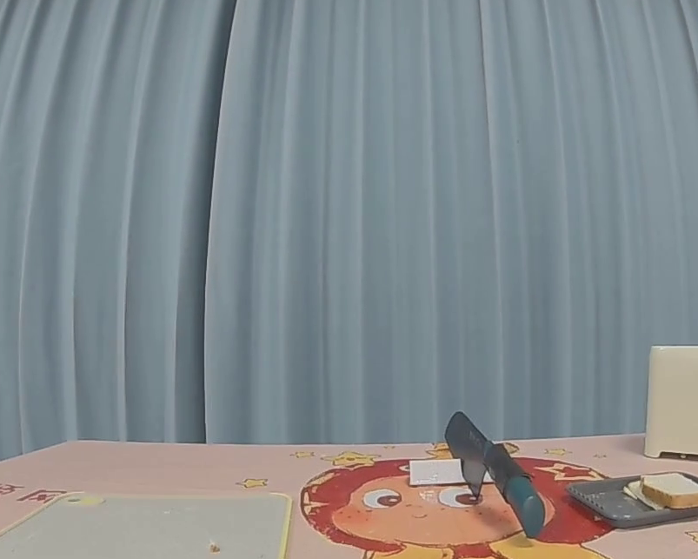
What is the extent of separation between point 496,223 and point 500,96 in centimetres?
41.5

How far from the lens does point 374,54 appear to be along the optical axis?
4.514 ft

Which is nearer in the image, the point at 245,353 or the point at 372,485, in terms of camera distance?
the point at 372,485

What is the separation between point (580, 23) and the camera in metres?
1.356

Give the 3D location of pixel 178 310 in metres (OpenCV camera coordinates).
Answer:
(-0.480, 0.078, 1.255)

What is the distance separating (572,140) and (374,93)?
0.613m

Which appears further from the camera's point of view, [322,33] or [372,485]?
[322,33]

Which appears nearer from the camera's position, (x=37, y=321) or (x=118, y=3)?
(x=37, y=321)

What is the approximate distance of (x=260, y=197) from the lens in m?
1.333

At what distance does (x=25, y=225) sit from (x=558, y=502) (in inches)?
66.25

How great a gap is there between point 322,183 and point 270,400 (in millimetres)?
630

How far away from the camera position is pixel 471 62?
135.5cm

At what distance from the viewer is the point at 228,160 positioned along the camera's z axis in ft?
4.337

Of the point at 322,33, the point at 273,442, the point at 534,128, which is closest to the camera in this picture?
the point at 273,442

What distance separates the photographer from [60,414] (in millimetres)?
1307

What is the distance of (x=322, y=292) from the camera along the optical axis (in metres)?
1.282

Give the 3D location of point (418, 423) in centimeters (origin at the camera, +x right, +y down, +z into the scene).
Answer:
(18.6, 39.0, 118.0)

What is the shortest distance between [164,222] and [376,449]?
38.27 inches

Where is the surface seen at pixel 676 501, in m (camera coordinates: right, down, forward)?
(0.283, 0.183, 0.299)

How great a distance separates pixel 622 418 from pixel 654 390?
77.4 centimetres

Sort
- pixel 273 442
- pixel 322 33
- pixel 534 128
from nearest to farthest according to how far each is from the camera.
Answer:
1. pixel 273 442
2. pixel 534 128
3. pixel 322 33

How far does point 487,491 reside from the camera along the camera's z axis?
1.419ft

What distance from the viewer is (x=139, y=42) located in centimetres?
146.3
